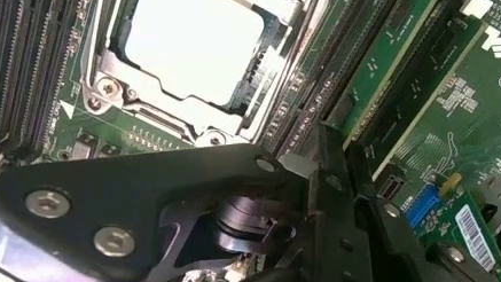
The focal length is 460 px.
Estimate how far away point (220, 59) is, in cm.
16.8
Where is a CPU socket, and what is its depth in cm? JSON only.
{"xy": [209, 14], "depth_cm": 16.0}
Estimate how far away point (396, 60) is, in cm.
15.2
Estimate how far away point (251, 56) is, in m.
0.168
